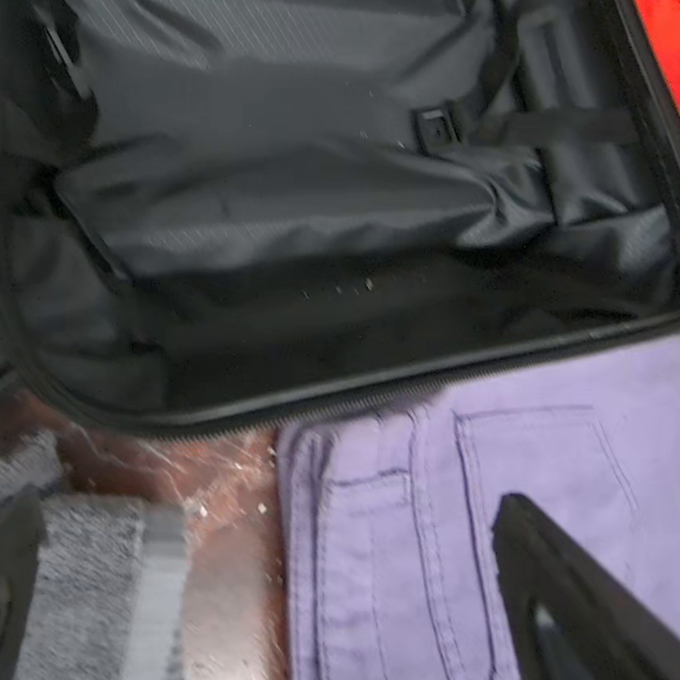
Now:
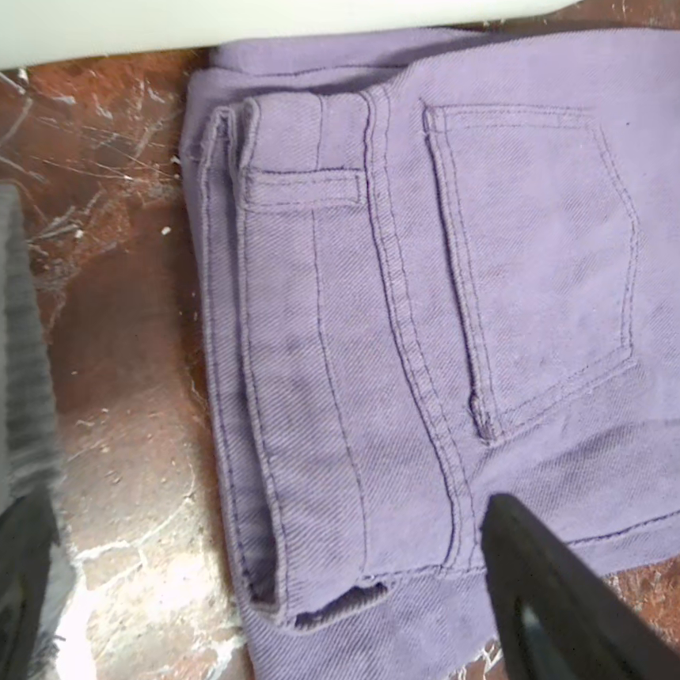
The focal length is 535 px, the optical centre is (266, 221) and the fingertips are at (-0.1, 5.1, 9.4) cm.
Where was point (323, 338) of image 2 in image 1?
[376, 614]
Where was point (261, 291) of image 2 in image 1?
[333, 575]
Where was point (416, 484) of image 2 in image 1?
out of view
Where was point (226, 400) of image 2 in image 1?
[303, 662]
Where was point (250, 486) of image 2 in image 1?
out of view
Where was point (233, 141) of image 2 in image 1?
[318, 457]
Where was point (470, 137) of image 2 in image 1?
[491, 439]
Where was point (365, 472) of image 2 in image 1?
out of view
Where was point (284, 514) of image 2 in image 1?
out of view
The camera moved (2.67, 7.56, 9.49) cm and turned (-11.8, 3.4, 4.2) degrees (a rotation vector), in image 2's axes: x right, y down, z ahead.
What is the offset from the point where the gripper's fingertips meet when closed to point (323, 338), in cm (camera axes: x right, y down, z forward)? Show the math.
Match in image 1: (376, 614)
Lens distortion: small, but non-square pixels can throw off triangulation
Estimated depth ≈ 19.0 cm
Right of the camera ≈ 2.0 cm
Down from the camera ≈ 3.9 cm
Offset = (right, down, depth) − fingertips = (2.0, 3.9, 19.0) − (-0.1, 5.1, 9.4) = (2.1, -1.2, 9.6) cm
If I closed now, would that point be between the fingertips? no
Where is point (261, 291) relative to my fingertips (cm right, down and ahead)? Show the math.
Match in image 1: (333, 575)
Lens distortion: small, but non-square pixels can throw off triangulation
Estimated depth ≈ 18.3 cm
Right of the camera ≈ -0.2 cm
Down from the camera ≈ 2.2 cm
Offset = (right, down, depth) − fingertips = (-0.2, 2.2, 18.3) − (-0.1, 5.1, 9.4) = (-0.1, -2.9, 8.9) cm
If I closed now, would that point be between the fingertips? no
